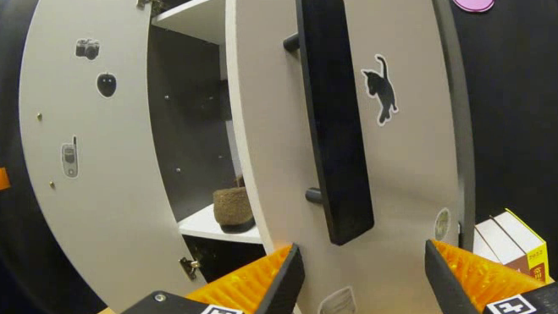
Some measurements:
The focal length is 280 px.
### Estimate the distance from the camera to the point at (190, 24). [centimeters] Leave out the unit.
49.1

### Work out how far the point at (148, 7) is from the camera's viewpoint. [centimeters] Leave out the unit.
42.1

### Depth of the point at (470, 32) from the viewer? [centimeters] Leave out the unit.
53.5

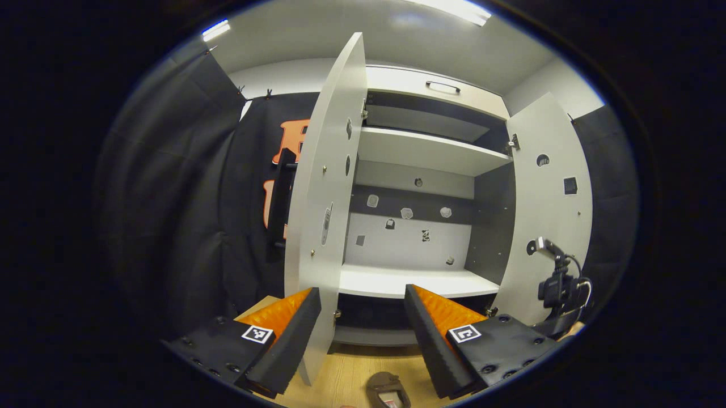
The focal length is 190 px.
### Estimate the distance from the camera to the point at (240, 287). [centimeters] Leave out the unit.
74.9

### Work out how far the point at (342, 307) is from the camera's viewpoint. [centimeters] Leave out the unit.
53.9

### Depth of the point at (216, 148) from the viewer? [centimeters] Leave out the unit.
68.8

